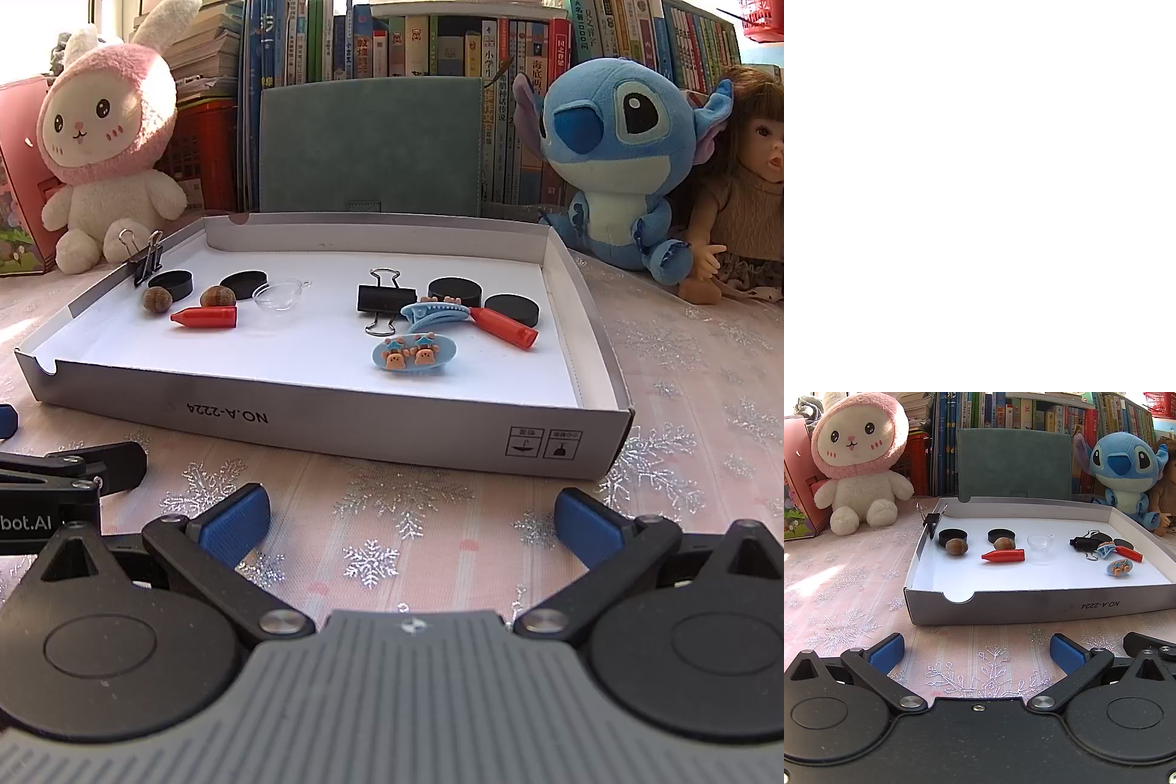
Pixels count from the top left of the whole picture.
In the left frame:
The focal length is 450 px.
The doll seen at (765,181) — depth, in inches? Somewhere near 10.2 in.
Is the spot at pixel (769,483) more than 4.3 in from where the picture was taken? yes
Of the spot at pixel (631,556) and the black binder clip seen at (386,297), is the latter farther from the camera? yes
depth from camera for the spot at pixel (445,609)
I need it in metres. The depth is 0.126 m.
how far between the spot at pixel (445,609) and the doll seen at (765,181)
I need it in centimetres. About 41.9 cm, straight-line.
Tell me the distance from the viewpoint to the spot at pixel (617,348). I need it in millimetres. Maybe 239 mm.
